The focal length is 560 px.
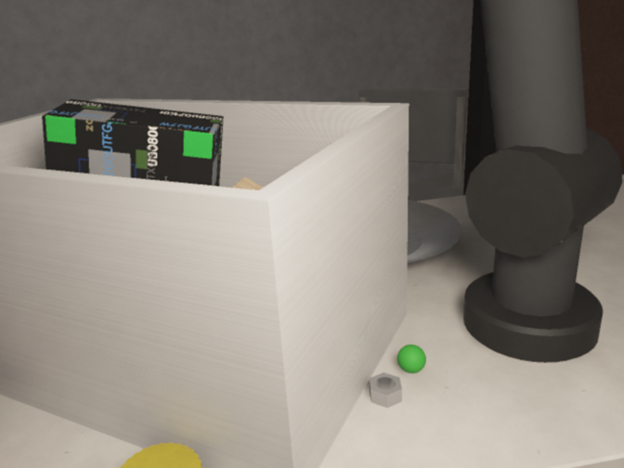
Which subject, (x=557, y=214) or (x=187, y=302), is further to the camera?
(x=557, y=214)

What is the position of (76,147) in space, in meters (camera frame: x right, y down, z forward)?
(-0.191, -0.071, 0.447)

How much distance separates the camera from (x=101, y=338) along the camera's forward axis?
15.76 inches

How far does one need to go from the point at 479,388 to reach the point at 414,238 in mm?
306

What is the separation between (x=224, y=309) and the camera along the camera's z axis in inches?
13.19

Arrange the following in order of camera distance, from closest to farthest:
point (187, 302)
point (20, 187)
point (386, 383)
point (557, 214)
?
point (187, 302) → point (20, 187) → point (557, 214) → point (386, 383)

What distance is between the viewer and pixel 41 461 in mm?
425

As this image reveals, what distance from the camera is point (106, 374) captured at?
16.36 inches

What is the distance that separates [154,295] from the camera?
35.7cm

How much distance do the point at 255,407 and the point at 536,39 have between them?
34.1cm

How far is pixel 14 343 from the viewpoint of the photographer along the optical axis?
1.496ft

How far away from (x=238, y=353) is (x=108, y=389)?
14.2 centimetres

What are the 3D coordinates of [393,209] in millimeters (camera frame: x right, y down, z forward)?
(72, -22, 500)

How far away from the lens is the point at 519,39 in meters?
0.439

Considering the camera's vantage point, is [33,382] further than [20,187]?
Yes

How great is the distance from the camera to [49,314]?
41.7cm

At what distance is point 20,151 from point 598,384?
1.911 feet
